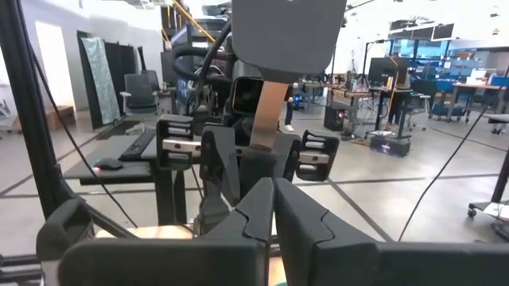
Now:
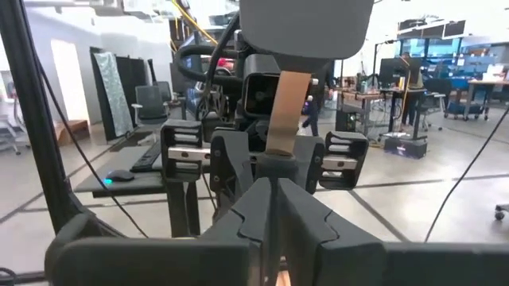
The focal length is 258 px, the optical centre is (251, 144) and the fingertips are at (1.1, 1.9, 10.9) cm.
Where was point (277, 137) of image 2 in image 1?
[260, 134]
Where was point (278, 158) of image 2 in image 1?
[260, 152]
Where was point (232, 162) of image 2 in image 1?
[220, 154]
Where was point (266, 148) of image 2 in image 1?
[250, 143]
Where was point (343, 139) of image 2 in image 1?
[317, 137]
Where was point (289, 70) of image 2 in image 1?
[270, 80]
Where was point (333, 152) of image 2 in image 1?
[309, 148]
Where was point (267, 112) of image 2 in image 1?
[252, 111]
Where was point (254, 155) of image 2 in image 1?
[239, 148]
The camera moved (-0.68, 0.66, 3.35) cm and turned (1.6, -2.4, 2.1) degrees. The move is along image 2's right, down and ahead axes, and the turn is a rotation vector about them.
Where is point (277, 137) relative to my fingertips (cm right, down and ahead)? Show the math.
Match in image 1: (260, 134)
Lens distortion: small, but the parallax is too slight for a reliable depth
Estimated depth ≈ 16.6 cm
Right of the camera = (x − centre x) × depth / focal length = (277 − 251) × 16.6 / 258 = 1.7 cm
Down from the camera = (y − centre y) × depth / focal length = (137 − 144) × 16.6 / 258 = -0.5 cm
From the fingertips = (right, down, depth) − fingertips = (1.7, -0.5, 16.6) − (1.1, 1.9, 10.9) = (0.6, -2.4, 5.7) cm
Between the fingers? no
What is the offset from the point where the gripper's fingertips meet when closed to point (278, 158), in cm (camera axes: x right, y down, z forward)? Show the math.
Match in image 1: (260, 152)
Lens distortion: small
Corrected for the turn = (260, 152) rotated by (-1.6, 2.4, -2.1) degrees = (271, 159)
Parallax in x = 271 − 278 = -7 px, too small to triangulate
Estimated depth ≈ 16.5 cm
Right of the camera = (x − centre x) × depth / focal length = (278 − 251) × 16.5 / 258 = 1.7 cm
Down from the camera = (y − centre y) × depth / focal length = (158 − 144) × 16.5 / 258 = 0.9 cm
From the fingertips = (right, down, depth) − fingertips = (1.7, 0.9, 16.5) − (1.1, 1.9, 10.9) = (0.6, -1.0, 5.6) cm
Between the fingers? no
